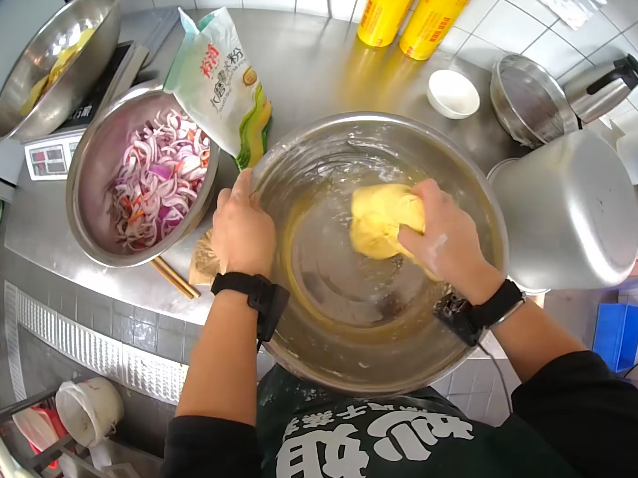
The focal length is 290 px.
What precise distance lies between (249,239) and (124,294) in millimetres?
369

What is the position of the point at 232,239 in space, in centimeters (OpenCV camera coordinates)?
(-9.7, 0.0, 31.2)

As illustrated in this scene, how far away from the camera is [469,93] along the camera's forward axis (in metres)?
0.515

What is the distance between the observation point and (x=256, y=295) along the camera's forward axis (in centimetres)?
28.4

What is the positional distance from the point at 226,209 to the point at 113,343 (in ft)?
4.764

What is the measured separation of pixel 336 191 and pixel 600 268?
48.3cm

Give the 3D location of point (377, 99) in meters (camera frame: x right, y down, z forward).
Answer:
(0.152, -0.393, 0.729)

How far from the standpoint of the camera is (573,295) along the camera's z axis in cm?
126.4

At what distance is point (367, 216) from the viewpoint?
0.406 m

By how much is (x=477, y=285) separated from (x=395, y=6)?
0.571m

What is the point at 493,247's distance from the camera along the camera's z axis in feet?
1.317

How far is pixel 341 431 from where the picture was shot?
0.212 m

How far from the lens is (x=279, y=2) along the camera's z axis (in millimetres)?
563

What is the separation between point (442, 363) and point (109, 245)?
58.9 centimetres

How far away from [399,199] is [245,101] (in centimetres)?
27.7

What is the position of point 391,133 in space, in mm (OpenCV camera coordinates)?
(112, -172, 434)

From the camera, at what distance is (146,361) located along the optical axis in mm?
1175

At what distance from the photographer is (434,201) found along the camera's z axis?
0.302 meters
